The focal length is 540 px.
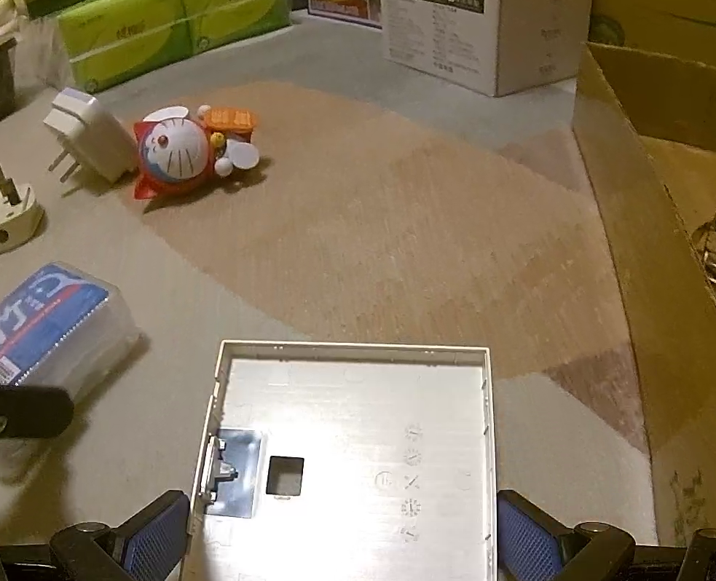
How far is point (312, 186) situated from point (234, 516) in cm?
20.4

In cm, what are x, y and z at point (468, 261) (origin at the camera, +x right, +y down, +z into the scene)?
(5.0, -1.4, 24.2)

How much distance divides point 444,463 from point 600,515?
60 mm

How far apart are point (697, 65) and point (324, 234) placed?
0.28 metres

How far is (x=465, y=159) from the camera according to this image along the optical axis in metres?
0.32

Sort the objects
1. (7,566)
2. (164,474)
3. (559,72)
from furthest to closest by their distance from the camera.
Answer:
(559,72), (164,474), (7,566)

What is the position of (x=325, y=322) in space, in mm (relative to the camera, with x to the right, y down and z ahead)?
(-13, 13, 217)

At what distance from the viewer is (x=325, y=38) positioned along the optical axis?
531 mm

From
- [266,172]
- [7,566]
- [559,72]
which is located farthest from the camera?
[559,72]

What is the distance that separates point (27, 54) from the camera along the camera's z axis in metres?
0.54

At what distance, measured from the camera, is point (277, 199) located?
0.29 metres

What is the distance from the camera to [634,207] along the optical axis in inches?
8.15

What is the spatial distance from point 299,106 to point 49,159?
0.20 m

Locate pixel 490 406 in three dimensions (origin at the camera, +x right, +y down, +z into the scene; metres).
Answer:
(0.036, 0.031, 0.143)

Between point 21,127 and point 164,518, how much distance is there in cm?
49.2

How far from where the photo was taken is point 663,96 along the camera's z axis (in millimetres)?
317

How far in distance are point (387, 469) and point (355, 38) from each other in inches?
19.60

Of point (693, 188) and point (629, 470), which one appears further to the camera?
point (693, 188)

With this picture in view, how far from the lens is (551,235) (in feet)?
0.84

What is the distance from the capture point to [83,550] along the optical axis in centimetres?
7.5

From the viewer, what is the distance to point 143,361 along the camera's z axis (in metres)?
0.21

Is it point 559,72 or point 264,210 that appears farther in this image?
point 559,72

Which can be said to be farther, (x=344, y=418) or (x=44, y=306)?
(x=44, y=306)
